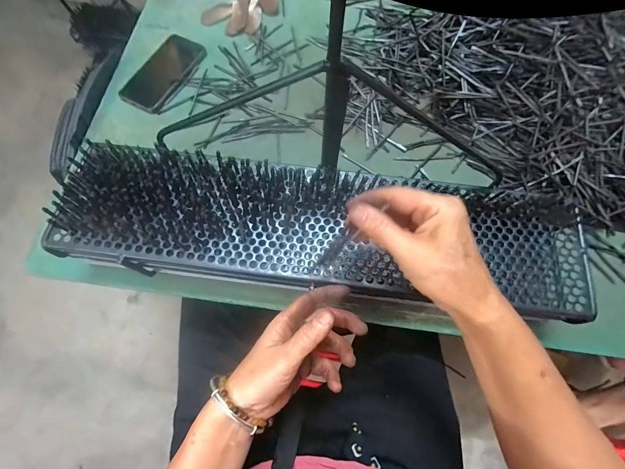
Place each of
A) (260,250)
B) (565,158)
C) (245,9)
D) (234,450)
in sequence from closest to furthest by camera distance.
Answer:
1. (234,450)
2. (260,250)
3. (565,158)
4. (245,9)

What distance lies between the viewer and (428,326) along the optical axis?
379 mm

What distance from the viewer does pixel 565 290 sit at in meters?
0.314

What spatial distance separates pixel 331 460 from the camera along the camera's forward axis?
332mm

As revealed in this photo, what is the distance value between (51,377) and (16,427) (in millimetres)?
155

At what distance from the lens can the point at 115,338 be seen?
0.955m

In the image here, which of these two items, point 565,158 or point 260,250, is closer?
point 260,250

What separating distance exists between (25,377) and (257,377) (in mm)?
1132

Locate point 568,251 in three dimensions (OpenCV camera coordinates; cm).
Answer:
(29.0, 1.9, 32.7)

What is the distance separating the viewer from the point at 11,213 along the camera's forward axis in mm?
1138

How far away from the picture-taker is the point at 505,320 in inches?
7.94

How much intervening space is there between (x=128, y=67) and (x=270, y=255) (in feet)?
1.538

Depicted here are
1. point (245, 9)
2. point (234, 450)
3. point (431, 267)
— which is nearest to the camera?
point (431, 267)

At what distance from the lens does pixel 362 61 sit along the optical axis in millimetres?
525

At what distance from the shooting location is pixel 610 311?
39.2 centimetres

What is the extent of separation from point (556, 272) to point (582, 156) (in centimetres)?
22.3

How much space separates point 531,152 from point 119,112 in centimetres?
66.7

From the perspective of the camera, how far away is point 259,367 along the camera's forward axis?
250 millimetres

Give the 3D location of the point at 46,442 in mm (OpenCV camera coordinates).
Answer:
(-794, 621, 856)

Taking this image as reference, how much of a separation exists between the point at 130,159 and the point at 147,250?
106 mm

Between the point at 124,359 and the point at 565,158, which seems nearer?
the point at 565,158

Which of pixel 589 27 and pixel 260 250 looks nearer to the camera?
pixel 260 250

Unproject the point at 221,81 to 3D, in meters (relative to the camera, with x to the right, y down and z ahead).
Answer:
(-0.161, -0.272, 0.510)
